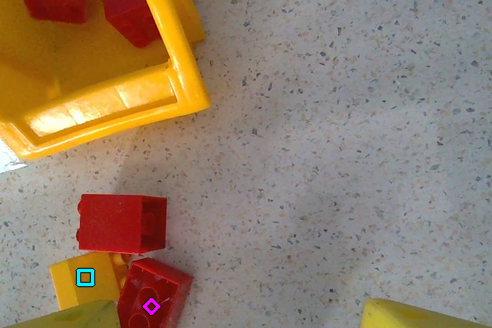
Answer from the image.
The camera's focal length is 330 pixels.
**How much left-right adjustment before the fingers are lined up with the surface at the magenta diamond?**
Left by 4.7 cm.

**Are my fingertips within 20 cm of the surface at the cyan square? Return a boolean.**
True

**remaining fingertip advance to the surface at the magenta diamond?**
6.5 cm.

